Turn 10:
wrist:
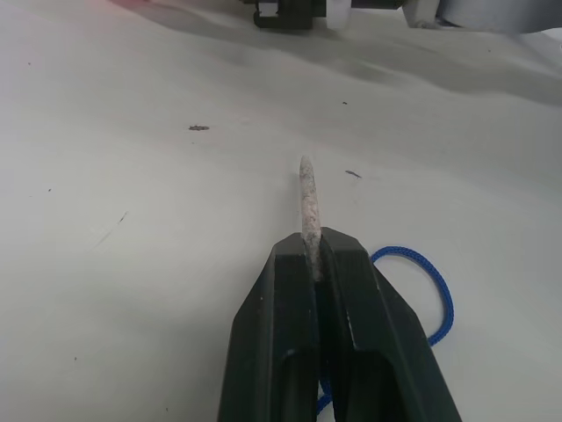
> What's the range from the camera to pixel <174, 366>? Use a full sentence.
Pixel <174, 366> has a depth from the camera of 0.092m.
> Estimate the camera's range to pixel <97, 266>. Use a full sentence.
From where the picture was taken, pixel <97, 266> is about 0.106m away.
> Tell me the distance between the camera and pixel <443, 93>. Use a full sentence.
The depth of pixel <443, 93> is 0.169m.
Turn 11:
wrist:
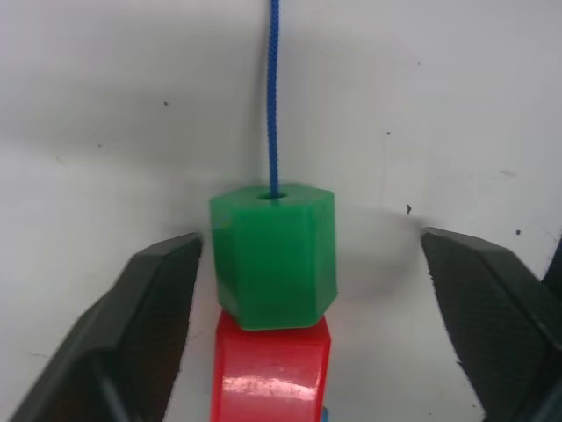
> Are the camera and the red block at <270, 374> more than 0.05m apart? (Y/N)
Y
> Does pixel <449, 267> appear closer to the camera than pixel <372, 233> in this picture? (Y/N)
Y
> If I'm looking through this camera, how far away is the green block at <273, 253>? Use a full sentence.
The green block at <273, 253> appears at a camera distance of 0.079m.
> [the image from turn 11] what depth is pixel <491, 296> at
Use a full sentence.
The photo places pixel <491, 296> at a depth of 0.069m.
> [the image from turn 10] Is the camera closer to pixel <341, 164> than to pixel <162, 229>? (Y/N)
N
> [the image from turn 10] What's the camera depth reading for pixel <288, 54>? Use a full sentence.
The photo places pixel <288, 54> at a depth of 0.179m.
